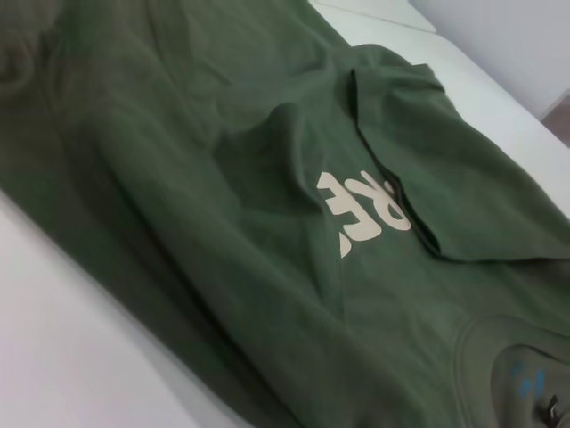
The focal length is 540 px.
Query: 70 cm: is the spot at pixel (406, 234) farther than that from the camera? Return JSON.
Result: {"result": false}
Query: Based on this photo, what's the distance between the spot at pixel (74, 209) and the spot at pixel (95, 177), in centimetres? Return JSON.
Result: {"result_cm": 1.6}
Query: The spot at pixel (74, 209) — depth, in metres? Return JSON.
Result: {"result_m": 0.210}
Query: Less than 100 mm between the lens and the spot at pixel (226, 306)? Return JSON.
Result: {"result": false}
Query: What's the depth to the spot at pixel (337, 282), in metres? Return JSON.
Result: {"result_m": 0.251}
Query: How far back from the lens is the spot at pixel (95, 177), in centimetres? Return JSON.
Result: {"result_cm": 21.8}
